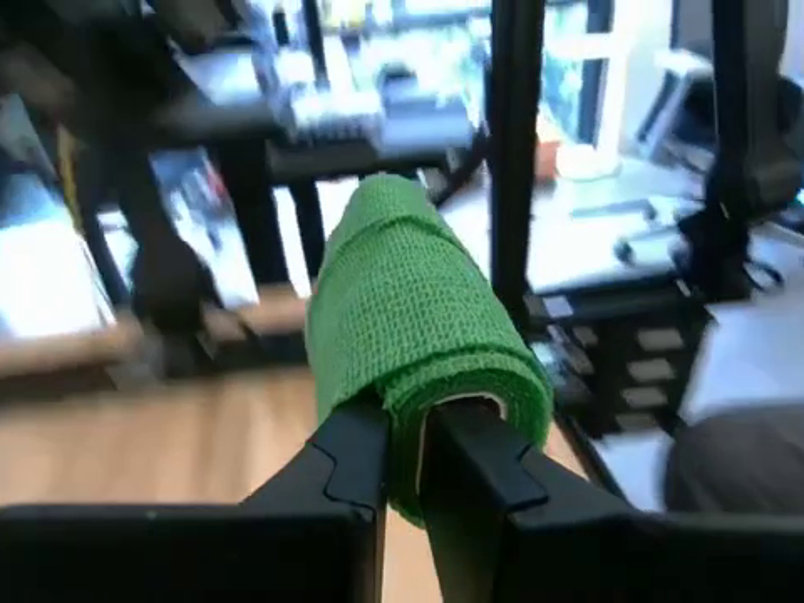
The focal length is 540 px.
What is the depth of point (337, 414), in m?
0.08
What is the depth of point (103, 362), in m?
0.69
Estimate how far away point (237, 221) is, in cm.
98.2
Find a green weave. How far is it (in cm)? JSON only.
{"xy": [411, 334], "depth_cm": 9.5}
